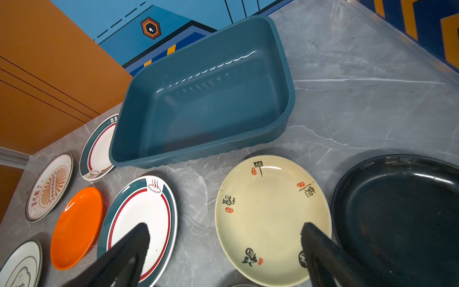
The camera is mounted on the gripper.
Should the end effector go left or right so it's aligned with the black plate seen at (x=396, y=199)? Confirmed: right.
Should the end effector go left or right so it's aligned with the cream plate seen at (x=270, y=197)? Confirmed: right.
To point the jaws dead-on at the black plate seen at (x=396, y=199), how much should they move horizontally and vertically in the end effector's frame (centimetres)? You'd move 19.5 centimetres right and 5.1 centimetres down.
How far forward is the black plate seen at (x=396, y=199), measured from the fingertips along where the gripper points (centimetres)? It's 6.9 centimetres.
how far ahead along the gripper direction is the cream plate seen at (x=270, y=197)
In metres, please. 0.116 metres from the fingertips.
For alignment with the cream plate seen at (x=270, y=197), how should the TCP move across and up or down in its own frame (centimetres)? It's 7.1 centimetres right and 9.5 centimetres down.
